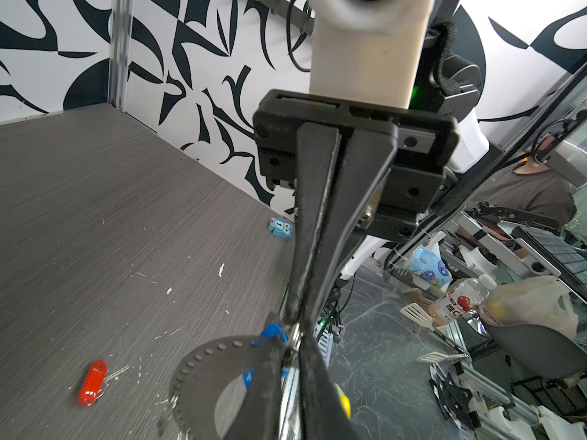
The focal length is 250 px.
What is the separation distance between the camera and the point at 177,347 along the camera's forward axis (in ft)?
1.33

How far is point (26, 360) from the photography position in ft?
1.03

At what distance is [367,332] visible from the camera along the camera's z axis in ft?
2.04

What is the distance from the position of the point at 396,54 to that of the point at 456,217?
2.336 feet

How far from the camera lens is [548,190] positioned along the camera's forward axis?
3.796 ft

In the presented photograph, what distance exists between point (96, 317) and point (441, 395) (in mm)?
722

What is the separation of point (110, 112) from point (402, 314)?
3.362 feet

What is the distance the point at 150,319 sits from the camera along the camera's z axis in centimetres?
41.2

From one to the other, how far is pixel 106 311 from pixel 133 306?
3.7 cm

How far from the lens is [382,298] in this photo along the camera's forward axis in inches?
28.95

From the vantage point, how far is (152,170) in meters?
0.64

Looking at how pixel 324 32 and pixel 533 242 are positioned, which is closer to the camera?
pixel 324 32

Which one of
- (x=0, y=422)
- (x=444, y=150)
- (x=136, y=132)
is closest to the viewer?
(x=444, y=150)

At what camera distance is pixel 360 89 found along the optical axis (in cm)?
11.8

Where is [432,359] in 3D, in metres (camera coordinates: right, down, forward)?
(0.354, 0.332, 0.648)

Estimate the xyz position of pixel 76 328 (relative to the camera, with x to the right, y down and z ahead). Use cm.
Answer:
(-31.7, 14.7, 35.7)

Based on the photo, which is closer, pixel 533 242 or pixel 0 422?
pixel 0 422
